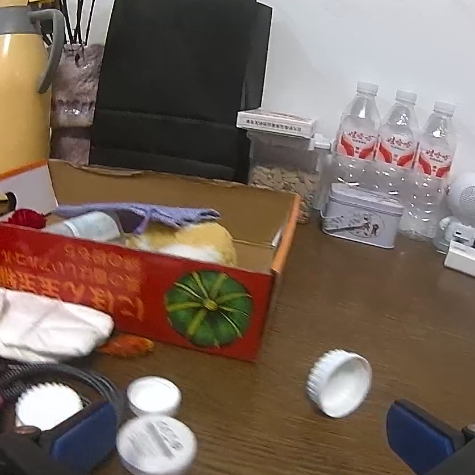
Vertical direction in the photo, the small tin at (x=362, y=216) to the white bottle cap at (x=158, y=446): down.
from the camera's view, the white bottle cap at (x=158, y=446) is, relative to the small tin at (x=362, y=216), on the left.
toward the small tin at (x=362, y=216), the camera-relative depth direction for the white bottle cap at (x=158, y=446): farther
